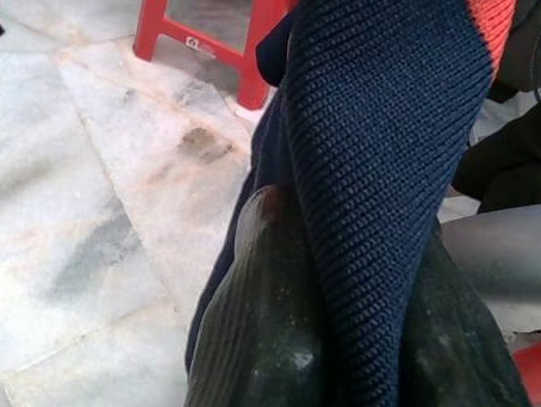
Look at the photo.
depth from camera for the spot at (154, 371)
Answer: 809 millimeters
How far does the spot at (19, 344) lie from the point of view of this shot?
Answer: 774 millimeters
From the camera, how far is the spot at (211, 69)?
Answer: 1175 millimeters
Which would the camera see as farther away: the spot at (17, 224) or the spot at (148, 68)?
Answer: the spot at (148, 68)
